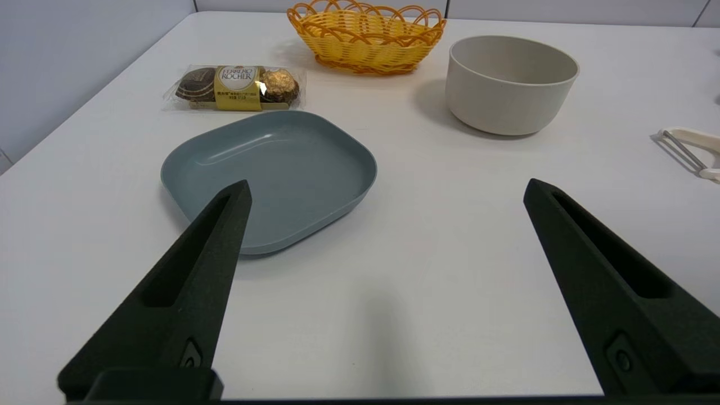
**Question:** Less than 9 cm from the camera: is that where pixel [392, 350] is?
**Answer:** No

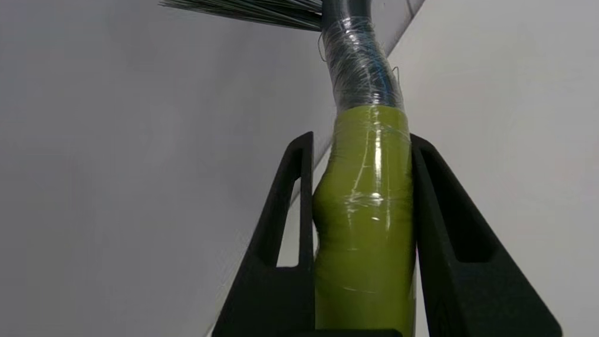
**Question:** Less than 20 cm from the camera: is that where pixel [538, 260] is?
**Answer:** No

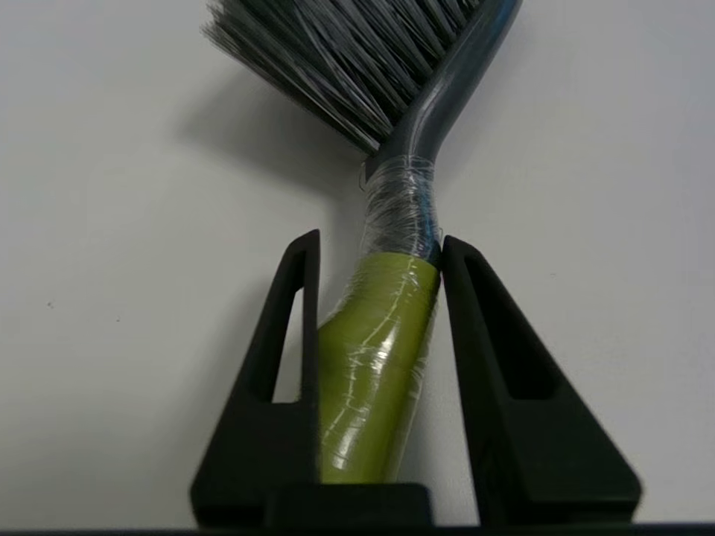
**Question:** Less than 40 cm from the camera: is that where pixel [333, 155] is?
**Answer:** Yes

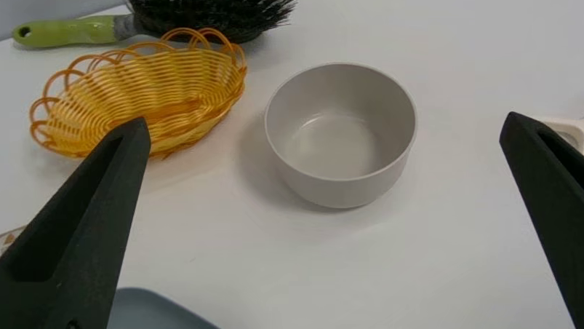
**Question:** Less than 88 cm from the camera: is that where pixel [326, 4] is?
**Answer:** Yes

